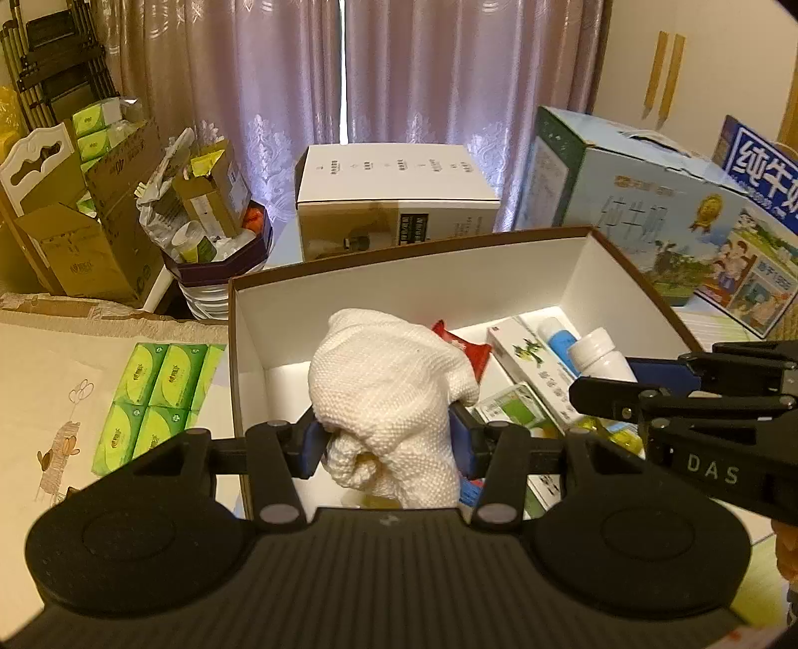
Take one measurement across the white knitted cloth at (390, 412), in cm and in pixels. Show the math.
Real span ≈ 5.0 cm
Edge pixels: (309, 396), (449, 424)
Span in pixels = √((449 - 309)² + (424 - 396)²) = 143 px
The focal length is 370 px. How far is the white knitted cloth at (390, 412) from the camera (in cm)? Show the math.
Distance = focal length × real span / span in pixels = 370 × 5.0 / 143 = 12.9 cm
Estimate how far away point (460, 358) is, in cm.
15.9
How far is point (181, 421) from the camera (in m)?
0.486
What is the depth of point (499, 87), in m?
1.042
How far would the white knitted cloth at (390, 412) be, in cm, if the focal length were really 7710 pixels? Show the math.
Distance = focal length × real span / span in pixels = 7710 × 5.0 / 143 = 269.6 cm
